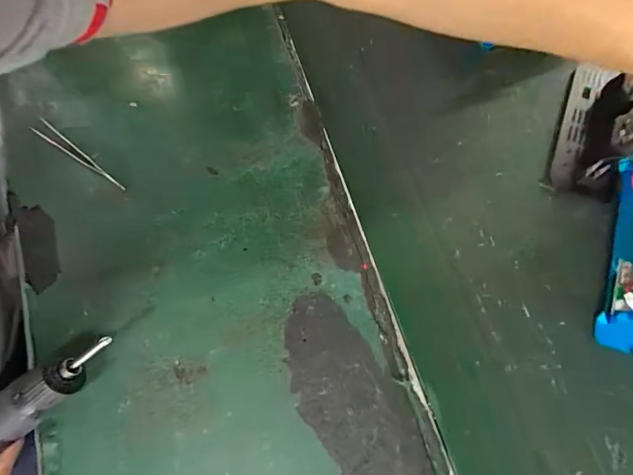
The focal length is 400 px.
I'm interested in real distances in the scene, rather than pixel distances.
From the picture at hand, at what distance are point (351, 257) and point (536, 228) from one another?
0.549 ft

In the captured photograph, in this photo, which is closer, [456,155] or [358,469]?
[358,469]

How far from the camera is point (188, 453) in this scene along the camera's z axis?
0.295 metres

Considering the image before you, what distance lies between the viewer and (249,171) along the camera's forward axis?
363mm

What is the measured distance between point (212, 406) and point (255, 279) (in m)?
0.101

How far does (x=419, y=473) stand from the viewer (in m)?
0.279

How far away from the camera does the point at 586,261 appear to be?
33.6 centimetres

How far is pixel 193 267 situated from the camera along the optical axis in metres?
0.334

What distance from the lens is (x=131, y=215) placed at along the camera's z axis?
0.354 meters

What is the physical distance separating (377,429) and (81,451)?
0.720 feet

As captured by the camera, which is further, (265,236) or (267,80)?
(267,80)

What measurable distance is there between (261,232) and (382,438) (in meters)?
0.185

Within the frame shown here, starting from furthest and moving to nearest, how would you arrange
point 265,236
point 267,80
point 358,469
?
point 267,80 → point 265,236 → point 358,469

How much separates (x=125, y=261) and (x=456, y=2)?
12.10 inches

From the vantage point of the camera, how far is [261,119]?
377mm

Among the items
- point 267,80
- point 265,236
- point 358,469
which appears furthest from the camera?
point 267,80

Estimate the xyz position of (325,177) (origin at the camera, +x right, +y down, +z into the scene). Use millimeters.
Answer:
(8, -53, 356)

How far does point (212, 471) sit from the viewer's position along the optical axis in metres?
0.291

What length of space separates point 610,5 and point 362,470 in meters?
0.311

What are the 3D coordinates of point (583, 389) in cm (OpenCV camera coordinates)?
(21.0, 12.0, 31.3)

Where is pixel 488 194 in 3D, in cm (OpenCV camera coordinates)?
(15.3, -3.8, 35.6)

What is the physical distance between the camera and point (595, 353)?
0.322m

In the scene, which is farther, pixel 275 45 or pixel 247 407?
pixel 275 45
